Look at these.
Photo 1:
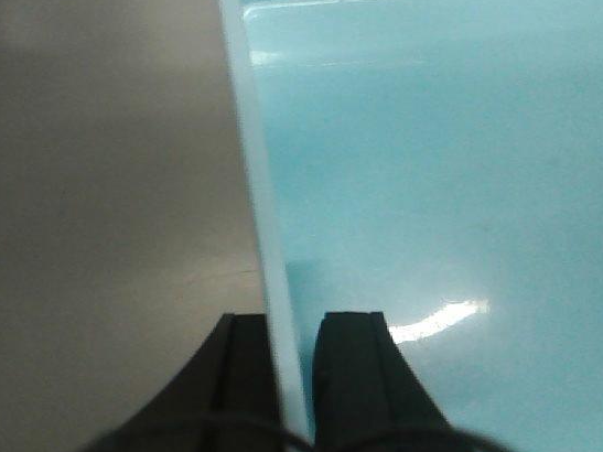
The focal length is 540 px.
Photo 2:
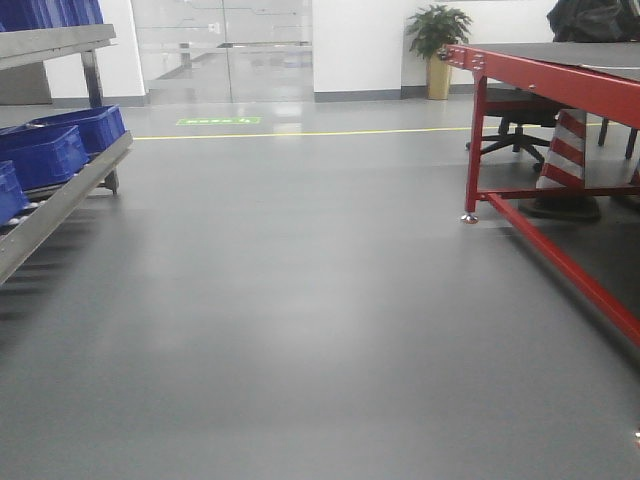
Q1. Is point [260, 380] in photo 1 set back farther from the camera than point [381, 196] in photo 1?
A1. No

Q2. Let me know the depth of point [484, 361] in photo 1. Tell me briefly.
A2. Roughly 16.6 centimetres from the viewpoint.

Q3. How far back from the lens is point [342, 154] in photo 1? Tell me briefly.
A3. Looks like 17.1 centimetres.

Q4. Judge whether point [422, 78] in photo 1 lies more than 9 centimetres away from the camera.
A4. Yes

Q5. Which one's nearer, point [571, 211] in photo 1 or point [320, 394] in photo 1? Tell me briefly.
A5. Point [320, 394] in photo 1, I think.

